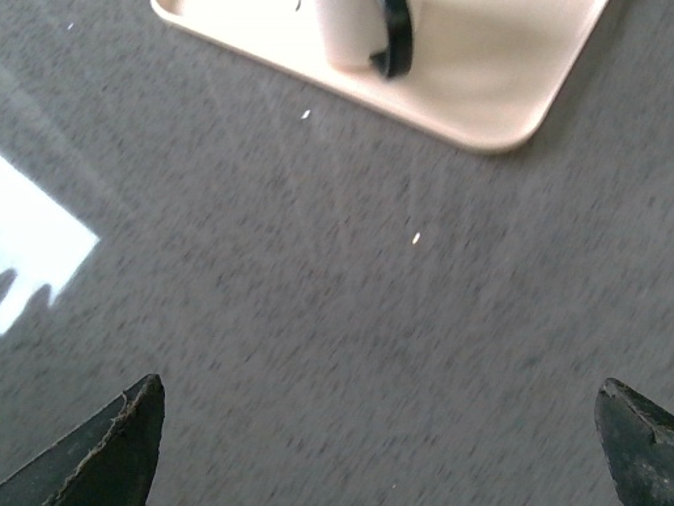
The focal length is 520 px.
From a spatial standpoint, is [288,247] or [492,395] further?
[288,247]

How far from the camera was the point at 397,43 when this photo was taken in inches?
11.71

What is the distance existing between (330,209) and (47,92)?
228 millimetres

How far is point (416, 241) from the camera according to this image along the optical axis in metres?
0.31

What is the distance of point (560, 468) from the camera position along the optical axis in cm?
25.2

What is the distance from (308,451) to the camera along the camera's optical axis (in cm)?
26.1

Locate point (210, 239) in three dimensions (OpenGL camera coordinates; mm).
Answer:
(-77, 8, -318)

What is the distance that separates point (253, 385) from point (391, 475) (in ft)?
0.28

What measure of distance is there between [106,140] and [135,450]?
0.32 m

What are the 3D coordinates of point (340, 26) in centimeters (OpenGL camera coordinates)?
(0.2, 13.2, -31.0)

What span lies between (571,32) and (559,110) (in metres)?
0.07

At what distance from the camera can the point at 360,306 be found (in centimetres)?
29.4

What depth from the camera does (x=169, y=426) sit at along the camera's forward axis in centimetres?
27.0

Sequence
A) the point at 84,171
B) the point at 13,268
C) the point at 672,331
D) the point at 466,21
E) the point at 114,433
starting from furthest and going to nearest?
the point at 466,21
the point at 84,171
the point at 13,268
the point at 672,331
the point at 114,433

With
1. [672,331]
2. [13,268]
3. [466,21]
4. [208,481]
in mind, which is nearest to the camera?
[208,481]

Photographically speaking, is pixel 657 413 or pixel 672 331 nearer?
pixel 657 413

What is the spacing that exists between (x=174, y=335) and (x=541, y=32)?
321 mm

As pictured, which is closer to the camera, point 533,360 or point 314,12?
point 533,360

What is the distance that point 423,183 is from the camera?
0.33 metres

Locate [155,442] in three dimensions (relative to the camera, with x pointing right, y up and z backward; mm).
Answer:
(-33, -35, -94)

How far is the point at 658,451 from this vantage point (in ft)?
0.26

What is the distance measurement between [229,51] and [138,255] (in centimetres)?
16.8

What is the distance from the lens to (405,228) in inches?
12.35
